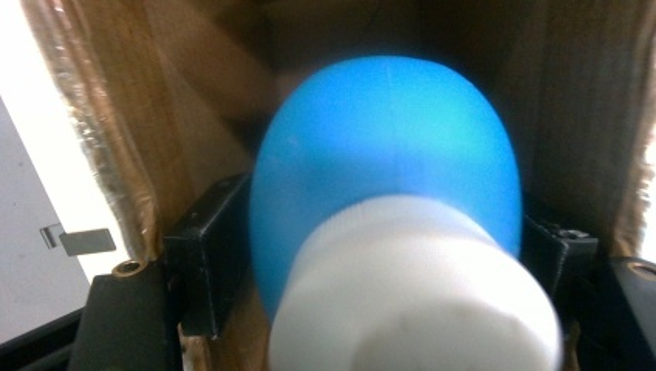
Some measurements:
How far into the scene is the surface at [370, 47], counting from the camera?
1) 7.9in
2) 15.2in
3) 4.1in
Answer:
1) 7.9in
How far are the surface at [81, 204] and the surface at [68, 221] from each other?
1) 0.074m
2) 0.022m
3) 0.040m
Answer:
2) 0.022m
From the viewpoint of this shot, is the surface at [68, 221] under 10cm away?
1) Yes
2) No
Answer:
2) No
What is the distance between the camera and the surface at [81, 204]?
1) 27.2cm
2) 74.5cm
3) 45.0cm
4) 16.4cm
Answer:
1) 27.2cm
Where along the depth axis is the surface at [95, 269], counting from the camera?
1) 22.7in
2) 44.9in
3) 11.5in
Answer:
3) 11.5in
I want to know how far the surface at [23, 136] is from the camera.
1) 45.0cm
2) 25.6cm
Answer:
2) 25.6cm
